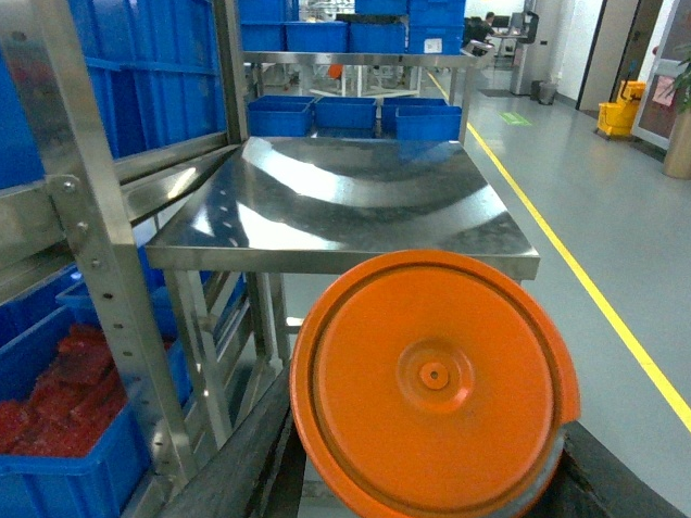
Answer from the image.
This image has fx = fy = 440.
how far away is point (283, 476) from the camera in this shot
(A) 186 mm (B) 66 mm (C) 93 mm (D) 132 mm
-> (B)
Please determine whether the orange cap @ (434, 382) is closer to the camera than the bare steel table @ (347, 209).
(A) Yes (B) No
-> (A)
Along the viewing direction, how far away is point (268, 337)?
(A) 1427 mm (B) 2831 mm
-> (A)
